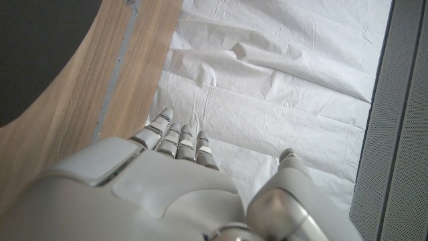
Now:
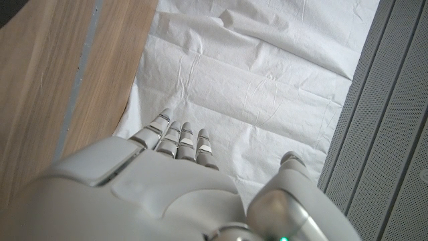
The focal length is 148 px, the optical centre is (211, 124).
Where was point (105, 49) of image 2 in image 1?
[124, 95]
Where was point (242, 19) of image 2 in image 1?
[255, 50]
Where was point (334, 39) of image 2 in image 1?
[347, 64]
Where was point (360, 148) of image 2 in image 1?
[381, 169]
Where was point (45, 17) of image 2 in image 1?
[70, 80]
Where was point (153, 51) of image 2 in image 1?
[167, 86]
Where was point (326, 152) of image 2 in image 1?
[353, 181]
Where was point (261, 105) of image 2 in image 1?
[280, 135]
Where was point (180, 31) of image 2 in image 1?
[193, 65]
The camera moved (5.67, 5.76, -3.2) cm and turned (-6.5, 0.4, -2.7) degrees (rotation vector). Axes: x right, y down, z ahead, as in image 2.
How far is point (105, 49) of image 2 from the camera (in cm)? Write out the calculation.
In image 1: (124, 95)
Lens distortion: small, but non-square pixels can throw off triangulation
Estimated depth: about 33.5 cm
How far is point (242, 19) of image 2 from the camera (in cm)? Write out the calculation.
In image 1: (255, 50)
Lens distortion: small, but non-square pixels can throw off triangulation
Estimated depth: about 56.0 cm
